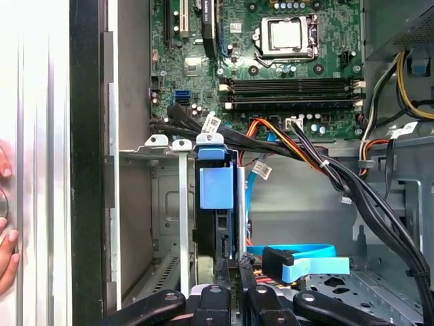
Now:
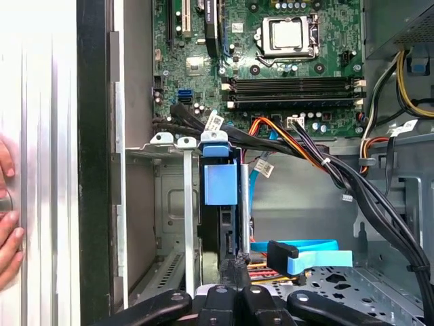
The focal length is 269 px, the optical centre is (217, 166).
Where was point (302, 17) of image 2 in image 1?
[301, 18]
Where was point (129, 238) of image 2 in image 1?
[124, 241]
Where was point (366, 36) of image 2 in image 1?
[366, 36]
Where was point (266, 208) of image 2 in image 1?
[264, 210]
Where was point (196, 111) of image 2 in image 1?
[194, 112]
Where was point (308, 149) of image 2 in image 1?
[307, 151]
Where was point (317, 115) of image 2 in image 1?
[316, 116]
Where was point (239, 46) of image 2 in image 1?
[237, 46]
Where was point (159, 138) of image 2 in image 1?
[153, 140]
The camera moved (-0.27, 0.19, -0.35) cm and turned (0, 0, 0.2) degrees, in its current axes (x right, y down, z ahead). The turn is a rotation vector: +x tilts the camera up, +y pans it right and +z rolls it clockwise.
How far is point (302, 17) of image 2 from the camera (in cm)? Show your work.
Same point in image 1: (301, 18)
Lens distortion: small
Without the rotation = (301, 18) rotated by (0, 0, -0.2) degrees = (300, 18)
Disparity in x = 300 - 302 = -2 px, too small to triangulate
Estimated depth: about 30.8 cm
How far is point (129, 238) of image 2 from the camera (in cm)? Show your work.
Same point in image 1: (124, 241)
Lens distortion: small
Without the rotation = (124, 241) rotated by (0, 0, -0.2) degrees = (124, 241)
Disparity in x = 124 - 129 = -5 px, too small to triangulate
Estimated depth: about 22.3 cm
